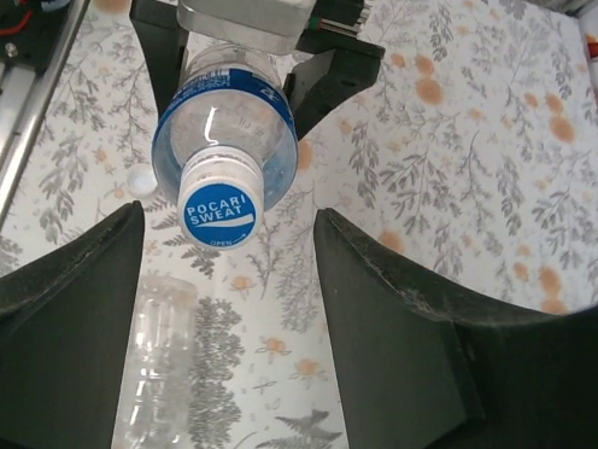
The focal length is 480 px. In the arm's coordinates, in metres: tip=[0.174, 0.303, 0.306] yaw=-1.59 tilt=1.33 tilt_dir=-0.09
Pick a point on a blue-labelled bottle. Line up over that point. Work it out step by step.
Blue-labelled bottle: pixel (226, 130)
Going straight down, the gripper lands at: (218, 230)
Gap right in the picture ≈ 0.003 m
Gap up in the picture ≈ 0.041 m
Picture right, in the arm's axes = (cos(yaw), sin(yaw)) = (cos(-1.59), sin(-1.59)) = (-0.019, -1.000)
Picture up, in the arm's axes = (-sin(yaw), cos(yaw)) = (1.000, -0.019)
Move = gap right × picture right + gap up × picture up = 0.003 × (-0.019, -1.000) + 0.041 × (1.000, -0.019) = (0.041, -0.004) m
New position = tip + move = (0.174, 0.303) + (0.041, -0.004) = (0.215, 0.299) m
Length of the move = √(0.041² + (-0.004)²) = 0.041 m
Lined up before the move (within 0.02 m)? 0.041 ≥ 0.02, so no
